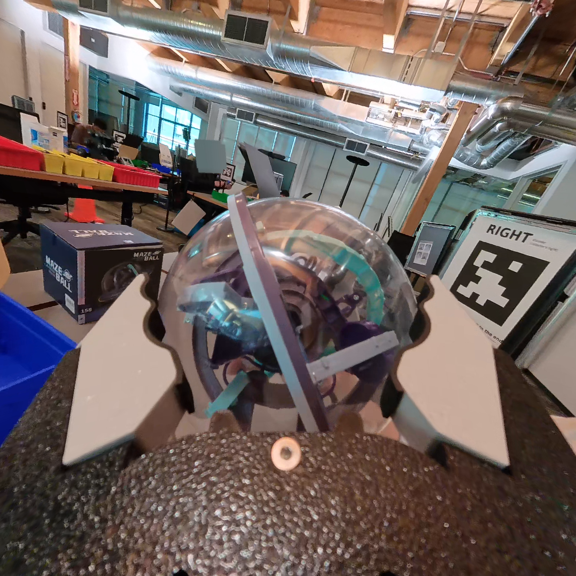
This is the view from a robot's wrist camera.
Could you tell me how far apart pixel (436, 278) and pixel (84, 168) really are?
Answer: 219cm
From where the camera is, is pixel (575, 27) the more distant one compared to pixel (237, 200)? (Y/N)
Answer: Y
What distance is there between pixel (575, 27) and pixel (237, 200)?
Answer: 457cm
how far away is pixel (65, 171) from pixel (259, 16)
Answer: 318cm
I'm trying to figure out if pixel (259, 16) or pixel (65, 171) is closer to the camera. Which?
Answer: pixel (65, 171)
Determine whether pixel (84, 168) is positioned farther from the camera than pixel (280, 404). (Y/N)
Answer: Y
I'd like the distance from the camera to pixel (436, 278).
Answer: 12cm
